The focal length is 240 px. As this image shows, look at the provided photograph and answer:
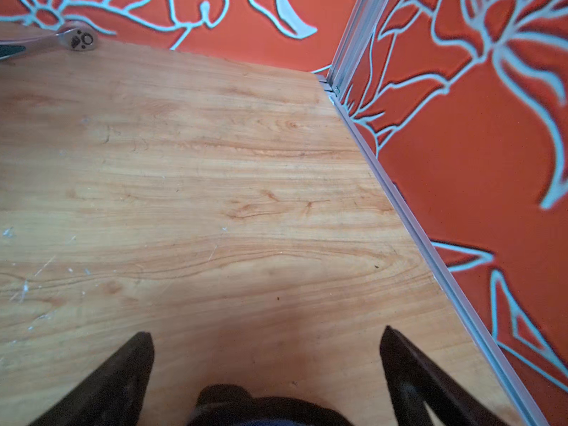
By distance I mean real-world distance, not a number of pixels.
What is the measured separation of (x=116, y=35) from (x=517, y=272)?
22.95 inches

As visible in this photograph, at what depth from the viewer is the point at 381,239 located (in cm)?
24.7

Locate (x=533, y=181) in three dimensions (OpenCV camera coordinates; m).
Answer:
(0.218, -0.026, 0.223)

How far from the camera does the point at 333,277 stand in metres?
0.203

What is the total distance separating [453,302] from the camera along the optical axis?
237 millimetres

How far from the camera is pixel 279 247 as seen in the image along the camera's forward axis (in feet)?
0.666

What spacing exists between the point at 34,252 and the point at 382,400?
0.242 metres

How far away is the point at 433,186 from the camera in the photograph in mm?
306

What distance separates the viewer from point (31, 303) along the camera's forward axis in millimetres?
130

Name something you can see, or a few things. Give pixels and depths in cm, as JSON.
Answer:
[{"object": "ratchet wrench", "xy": [7, 48], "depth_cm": 23.1}]

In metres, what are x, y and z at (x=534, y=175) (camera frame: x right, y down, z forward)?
(0.218, -0.030, 0.222)

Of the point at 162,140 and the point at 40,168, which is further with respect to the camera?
the point at 162,140

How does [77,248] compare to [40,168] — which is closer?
[77,248]

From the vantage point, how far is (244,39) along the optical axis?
0.413 metres

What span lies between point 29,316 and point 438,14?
0.459 metres

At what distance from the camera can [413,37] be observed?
326mm

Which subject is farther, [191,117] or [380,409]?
[191,117]

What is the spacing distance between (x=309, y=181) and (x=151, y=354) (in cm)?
20.9
